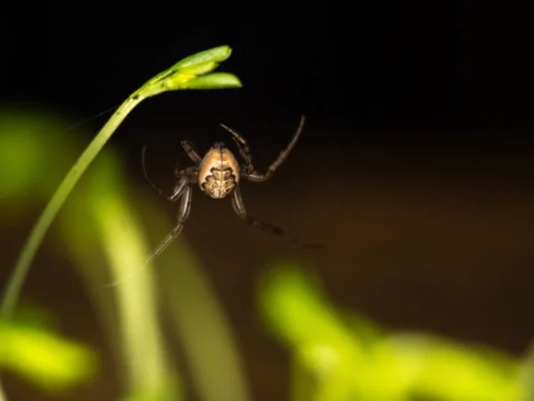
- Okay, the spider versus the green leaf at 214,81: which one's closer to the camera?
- The green leaf.
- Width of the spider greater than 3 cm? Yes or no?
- No.
